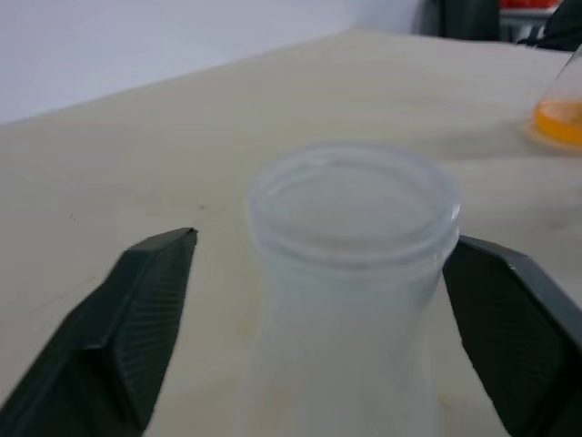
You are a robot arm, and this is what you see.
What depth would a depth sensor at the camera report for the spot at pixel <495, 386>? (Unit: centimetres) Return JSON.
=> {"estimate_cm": 7}
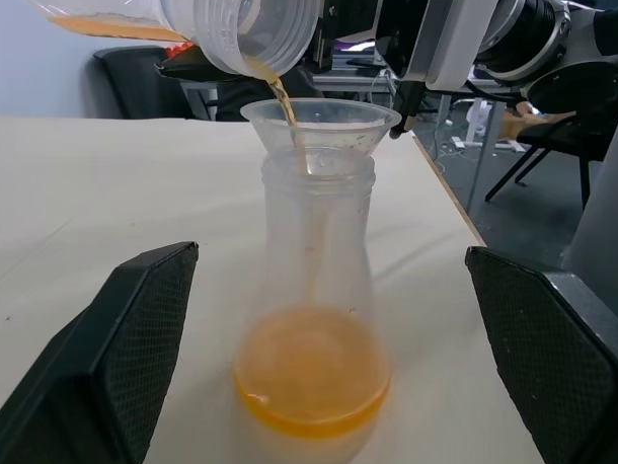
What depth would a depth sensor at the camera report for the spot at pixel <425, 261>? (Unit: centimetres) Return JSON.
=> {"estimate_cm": 33}
